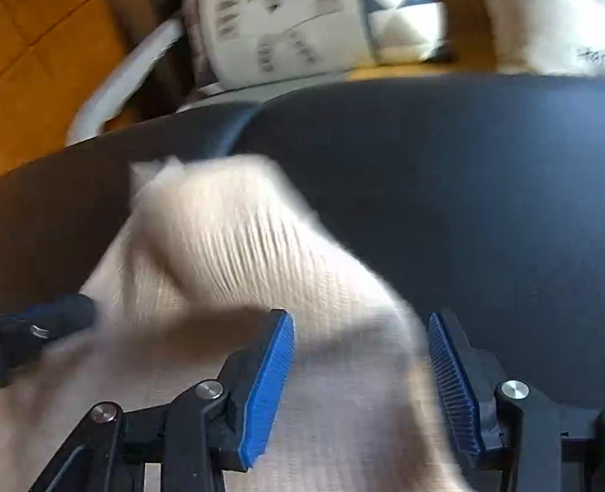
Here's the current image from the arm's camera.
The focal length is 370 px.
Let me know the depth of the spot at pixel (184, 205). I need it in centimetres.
Along the camera's viewing axis, the spot at pixel (184, 205) is 16cm out.
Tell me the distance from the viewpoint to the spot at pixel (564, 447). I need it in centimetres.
The spot at pixel (564, 447) appears at a camera distance of 6cm.
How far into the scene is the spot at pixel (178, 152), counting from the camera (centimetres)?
The depth of the spot at pixel (178, 152) is 28cm.
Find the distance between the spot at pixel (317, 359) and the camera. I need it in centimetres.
The spot at pixel (317, 359) lies at roughly 13cm from the camera.
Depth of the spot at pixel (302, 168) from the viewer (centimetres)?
The camera depth at the spot at pixel (302, 168) is 21cm.
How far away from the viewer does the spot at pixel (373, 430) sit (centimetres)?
The distance between the lens and the spot at pixel (373, 430) is 11cm.
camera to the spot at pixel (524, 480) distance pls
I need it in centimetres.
Along the camera's viewing axis, the spot at pixel (524, 480) is 5cm out.
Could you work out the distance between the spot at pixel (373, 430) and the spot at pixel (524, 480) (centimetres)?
Measured point to point, the spot at pixel (373, 430) and the spot at pixel (524, 480) are 7cm apart.
